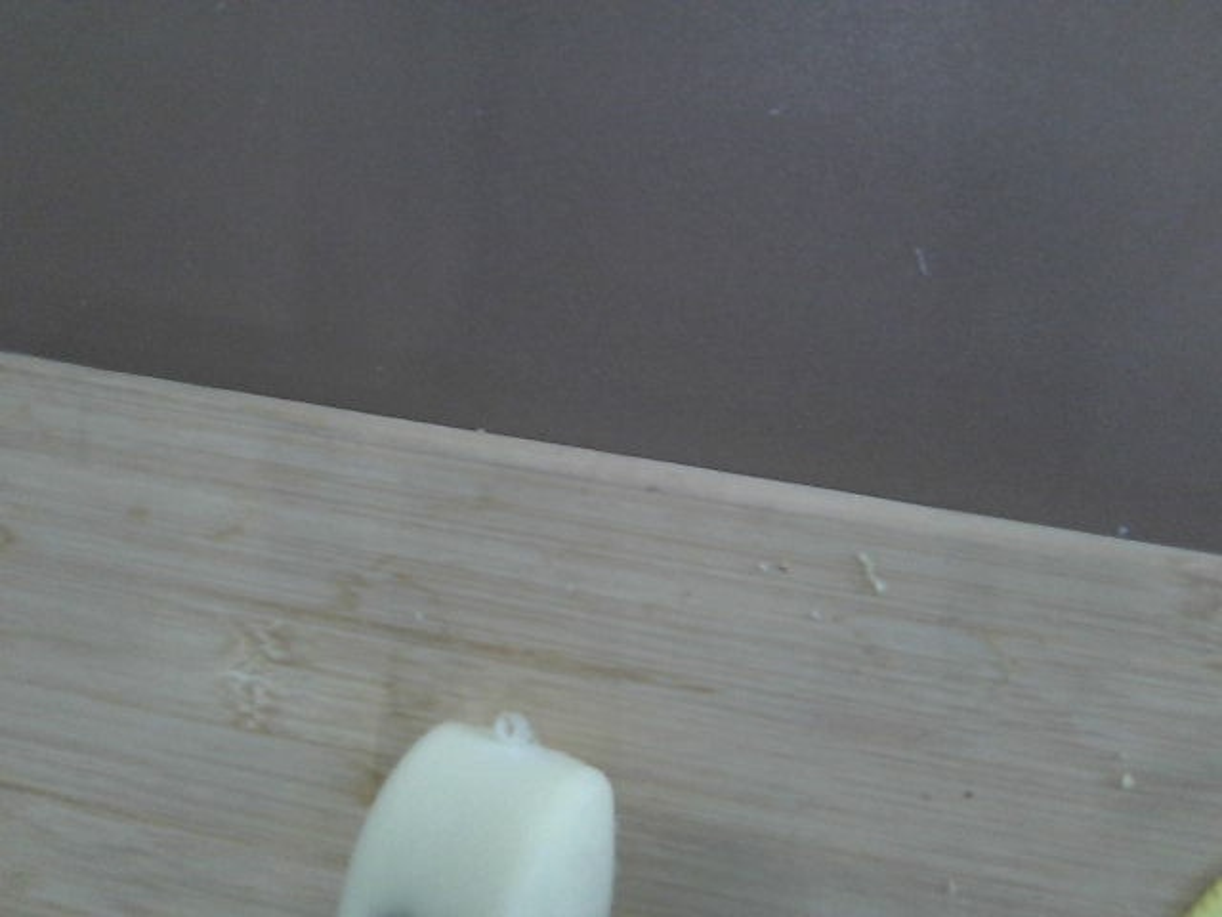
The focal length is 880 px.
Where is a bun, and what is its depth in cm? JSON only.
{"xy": [485, 826], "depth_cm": 13.4}
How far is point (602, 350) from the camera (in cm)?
17.7
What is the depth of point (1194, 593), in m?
0.151
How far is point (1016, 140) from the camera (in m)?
0.167
